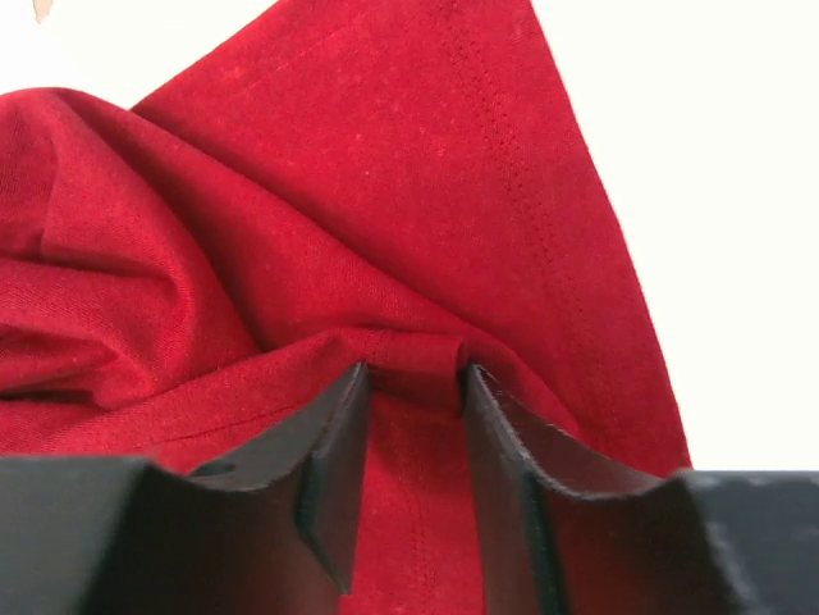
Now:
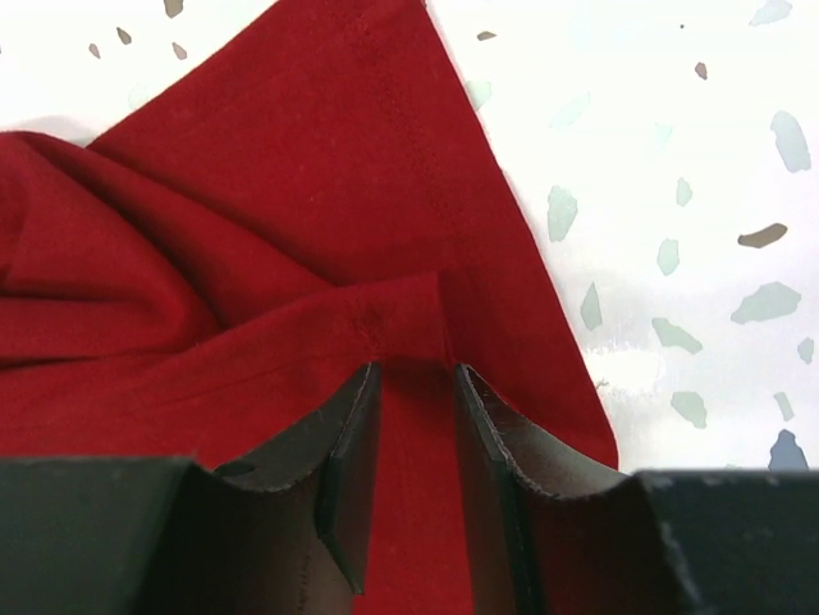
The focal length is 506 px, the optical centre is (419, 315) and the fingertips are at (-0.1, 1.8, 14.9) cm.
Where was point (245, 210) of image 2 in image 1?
[294, 182]
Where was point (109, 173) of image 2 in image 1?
[146, 137]
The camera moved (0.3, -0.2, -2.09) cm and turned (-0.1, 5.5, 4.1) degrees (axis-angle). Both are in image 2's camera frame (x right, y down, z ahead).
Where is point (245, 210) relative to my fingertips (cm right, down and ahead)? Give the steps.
In image 1: (294, 182)
Lens distortion: small
Without the rotation = (294, 182) rotated by (0.1, -5.5, -4.1) degrees = (231, 188)
Shift in y = 188 - 210 = -22 px
Pixels from centre = 188 - 315 = -127 px
Depth = (focal length * move down - pixels from centre * move ahead) / shift = (506 * (-0.2) - (-127) * (-2.09)) / (-22) = (-101.2 - 265.43) / (-22) = -366.63 / (-22) = 16.7 cm
Right of the camera = (x - centre x) * depth / focal length = (245 - 419) * 16.7 / 506 = -5.7 cm
Down from the camera = (y - centre y) * depth / focal length = (210 - 315) * 16.7 / 506 = -3.5 cm
Offset = (right, down, depth) - fingertips = (-5.7, -3.5, 16.7) - (-0.1, 1.8, 14.9) = (-5.6, -5.3, 1.8) cm
Between the fingers? no
